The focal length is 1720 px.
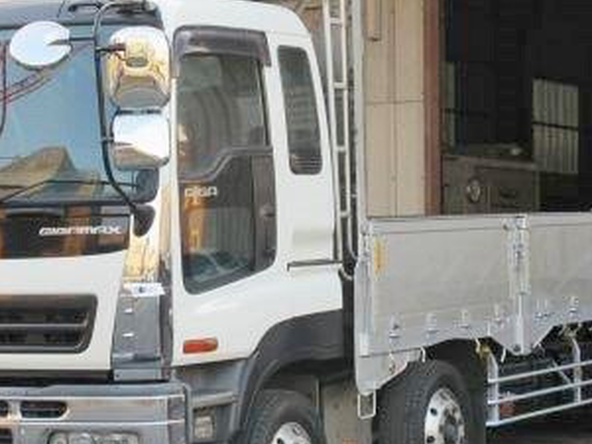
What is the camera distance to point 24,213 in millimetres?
7571

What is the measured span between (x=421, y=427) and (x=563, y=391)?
257cm

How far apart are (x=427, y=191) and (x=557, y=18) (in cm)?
904

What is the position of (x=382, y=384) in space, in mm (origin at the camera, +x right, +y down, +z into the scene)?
(463, 869, 9230)

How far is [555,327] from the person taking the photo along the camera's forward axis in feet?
36.9

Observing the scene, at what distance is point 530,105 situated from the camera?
2452 cm

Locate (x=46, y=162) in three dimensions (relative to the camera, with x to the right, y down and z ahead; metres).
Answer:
(-1.11, -0.27, 7.65)

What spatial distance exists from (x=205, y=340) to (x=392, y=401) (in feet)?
6.86

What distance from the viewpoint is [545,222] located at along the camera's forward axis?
11.0 m

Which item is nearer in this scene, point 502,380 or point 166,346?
point 166,346

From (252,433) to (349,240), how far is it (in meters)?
1.29

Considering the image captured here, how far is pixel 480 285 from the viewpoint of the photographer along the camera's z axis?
10278 mm

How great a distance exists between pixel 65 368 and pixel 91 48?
144cm

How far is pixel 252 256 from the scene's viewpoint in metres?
8.19

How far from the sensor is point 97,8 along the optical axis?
7835mm

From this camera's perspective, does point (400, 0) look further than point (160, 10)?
Yes

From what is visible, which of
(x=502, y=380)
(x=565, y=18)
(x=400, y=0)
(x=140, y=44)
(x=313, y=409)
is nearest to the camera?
(x=140, y=44)

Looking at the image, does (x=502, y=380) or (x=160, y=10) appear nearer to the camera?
(x=160, y=10)

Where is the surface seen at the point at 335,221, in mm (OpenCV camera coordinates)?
(201, -5, 8822)

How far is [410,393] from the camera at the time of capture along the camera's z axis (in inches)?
376

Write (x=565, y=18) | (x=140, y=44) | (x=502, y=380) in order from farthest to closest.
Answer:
(x=565, y=18), (x=502, y=380), (x=140, y=44)

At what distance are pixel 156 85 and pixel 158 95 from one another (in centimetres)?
4

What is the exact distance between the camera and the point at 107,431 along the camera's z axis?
24.6ft
